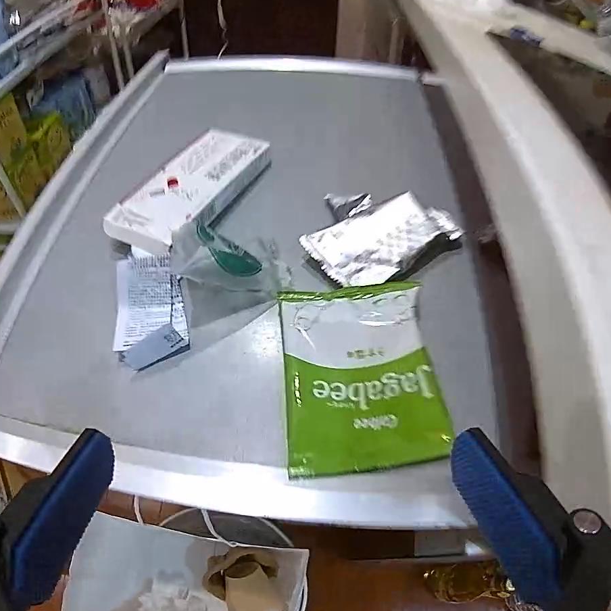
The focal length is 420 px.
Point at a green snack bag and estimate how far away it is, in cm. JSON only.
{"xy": [363, 401], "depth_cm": 23.3}
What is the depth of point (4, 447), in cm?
21.7
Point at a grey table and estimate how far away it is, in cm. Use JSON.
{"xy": [238, 124], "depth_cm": 41.2}
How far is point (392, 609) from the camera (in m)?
0.722
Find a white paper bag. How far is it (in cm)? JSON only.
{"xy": [116, 576], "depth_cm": 43.2}
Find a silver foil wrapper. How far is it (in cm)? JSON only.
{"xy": [380, 238], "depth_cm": 28.9}
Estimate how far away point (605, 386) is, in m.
0.113
